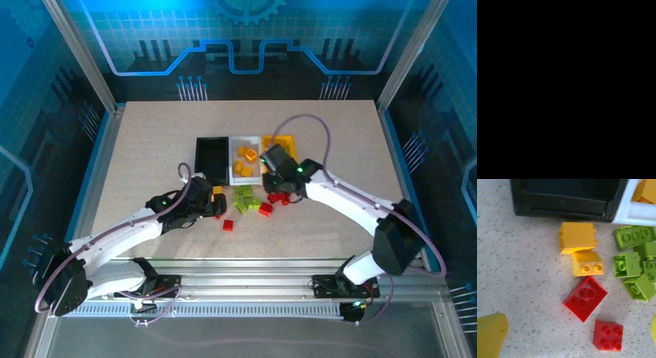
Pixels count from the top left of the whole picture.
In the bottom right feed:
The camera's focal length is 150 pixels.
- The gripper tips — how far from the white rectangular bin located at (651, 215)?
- about 0.175 meters
